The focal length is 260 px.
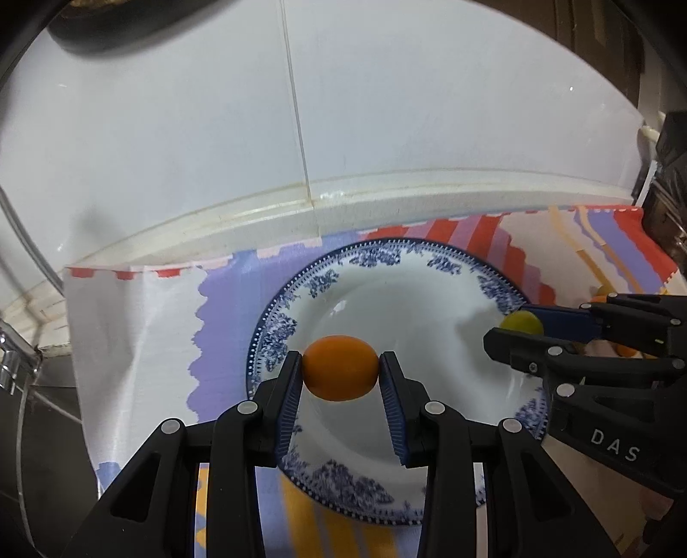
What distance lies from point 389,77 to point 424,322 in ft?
0.643

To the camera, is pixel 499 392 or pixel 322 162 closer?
pixel 499 392

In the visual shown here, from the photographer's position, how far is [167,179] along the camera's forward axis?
0.180 m

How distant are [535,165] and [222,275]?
1.245 feet

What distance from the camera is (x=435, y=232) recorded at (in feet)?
0.803

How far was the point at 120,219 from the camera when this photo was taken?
0.188 meters

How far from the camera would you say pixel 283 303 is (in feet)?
0.643

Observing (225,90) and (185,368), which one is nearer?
(225,90)

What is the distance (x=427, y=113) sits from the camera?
18.3 cm

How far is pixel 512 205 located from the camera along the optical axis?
0.256m

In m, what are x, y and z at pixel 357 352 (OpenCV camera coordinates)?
(0.007, 0.026, 0.112)

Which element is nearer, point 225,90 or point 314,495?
point 314,495

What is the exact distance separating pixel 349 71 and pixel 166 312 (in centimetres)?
26.0

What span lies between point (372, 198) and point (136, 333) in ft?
0.849

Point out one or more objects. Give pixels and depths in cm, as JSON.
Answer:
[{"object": "orange fruit", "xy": [341, 374], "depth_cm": 10.8}, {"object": "blue-patterned plate", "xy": [430, 301], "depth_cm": 19.7}]

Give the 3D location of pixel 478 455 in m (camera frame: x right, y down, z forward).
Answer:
(0.043, 0.051, 0.062)

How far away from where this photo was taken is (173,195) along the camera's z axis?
193 millimetres

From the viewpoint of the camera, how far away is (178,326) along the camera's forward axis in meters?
0.202
